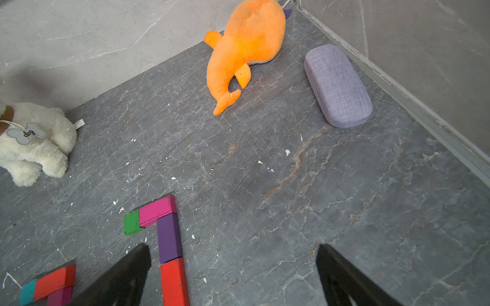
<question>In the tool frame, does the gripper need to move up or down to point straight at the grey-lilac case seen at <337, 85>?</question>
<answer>up</answer>
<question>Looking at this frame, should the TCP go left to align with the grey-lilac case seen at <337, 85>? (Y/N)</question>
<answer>N</answer>
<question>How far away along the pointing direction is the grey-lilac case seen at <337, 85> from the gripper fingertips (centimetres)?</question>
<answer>21.7</answer>
